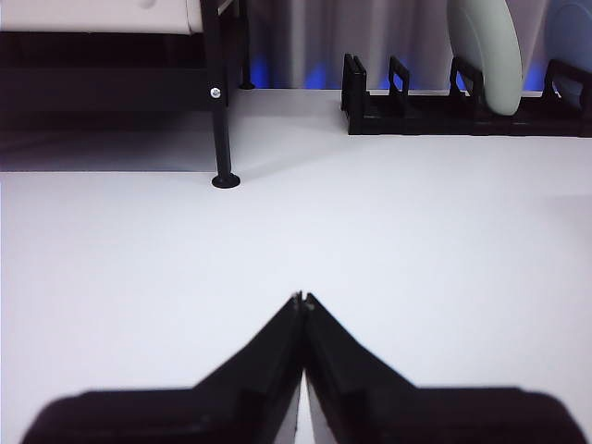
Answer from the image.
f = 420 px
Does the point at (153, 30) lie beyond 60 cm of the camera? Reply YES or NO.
NO

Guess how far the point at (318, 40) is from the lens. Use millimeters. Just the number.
715

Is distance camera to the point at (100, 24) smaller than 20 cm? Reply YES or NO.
NO

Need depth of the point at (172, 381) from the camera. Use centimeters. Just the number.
23.8

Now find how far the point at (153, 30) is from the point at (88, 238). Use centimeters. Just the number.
18.1

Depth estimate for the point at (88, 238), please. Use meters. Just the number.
0.350

